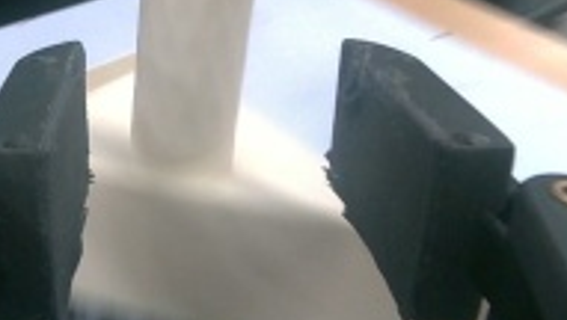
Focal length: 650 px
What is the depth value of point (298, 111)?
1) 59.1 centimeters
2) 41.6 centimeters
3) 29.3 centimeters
2
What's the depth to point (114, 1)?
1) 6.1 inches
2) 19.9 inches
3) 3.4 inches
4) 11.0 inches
2
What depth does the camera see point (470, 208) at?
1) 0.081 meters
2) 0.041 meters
1
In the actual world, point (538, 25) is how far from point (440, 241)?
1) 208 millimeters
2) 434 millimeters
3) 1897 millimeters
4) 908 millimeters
3
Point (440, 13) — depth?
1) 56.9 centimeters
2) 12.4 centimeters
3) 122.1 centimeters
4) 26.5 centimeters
1
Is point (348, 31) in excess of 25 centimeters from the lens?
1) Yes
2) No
1
